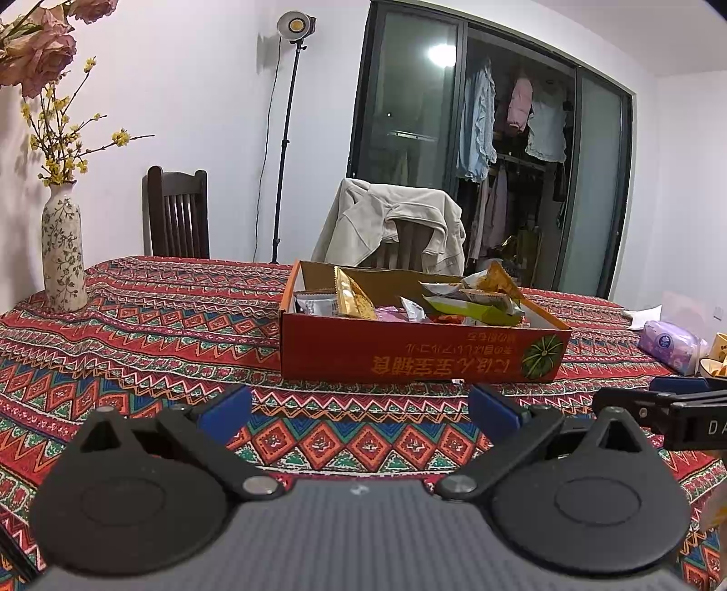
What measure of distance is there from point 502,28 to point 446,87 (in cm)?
71.0

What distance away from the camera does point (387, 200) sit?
4.160 feet

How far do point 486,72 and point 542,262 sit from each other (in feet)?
7.549

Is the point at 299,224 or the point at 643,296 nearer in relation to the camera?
the point at 299,224

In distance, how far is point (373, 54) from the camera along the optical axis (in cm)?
174.5

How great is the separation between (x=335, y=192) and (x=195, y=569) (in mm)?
2033

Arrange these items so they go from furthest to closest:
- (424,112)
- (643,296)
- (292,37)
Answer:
(643,296)
(424,112)
(292,37)

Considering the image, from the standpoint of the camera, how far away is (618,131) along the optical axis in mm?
1978

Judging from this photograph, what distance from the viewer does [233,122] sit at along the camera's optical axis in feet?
4.331

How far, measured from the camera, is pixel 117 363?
28.2cm

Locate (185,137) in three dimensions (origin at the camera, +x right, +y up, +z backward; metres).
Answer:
(-0.584, 0.550, -0.924)

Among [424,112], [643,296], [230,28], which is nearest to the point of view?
[230,28]

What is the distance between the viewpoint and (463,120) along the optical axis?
8.043ft

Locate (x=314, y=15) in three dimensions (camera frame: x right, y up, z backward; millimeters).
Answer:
(-282, 1760, -1510)

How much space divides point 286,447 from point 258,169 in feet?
5.804

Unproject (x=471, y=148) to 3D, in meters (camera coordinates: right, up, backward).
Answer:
(0.893, 1.246, -2.443)

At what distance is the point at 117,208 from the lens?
0.640 metres

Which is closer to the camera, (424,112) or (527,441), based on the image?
(527,441)

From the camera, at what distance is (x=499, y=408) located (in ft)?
0.342

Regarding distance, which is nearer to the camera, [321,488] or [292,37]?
[321,488]

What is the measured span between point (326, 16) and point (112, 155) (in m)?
1.760

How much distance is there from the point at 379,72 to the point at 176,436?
7.634 feet

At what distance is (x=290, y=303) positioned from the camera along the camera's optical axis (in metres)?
0.340
